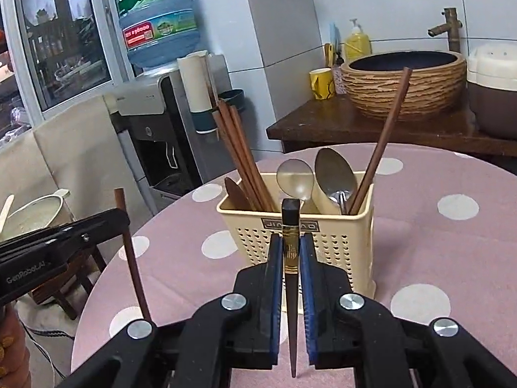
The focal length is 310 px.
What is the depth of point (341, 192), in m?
0.29
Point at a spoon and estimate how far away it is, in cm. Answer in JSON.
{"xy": [334, 174], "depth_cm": 29.1}
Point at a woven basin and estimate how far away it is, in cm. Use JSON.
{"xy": [439, 73], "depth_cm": 66.1}
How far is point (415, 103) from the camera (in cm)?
70.9
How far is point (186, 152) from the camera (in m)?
0.90
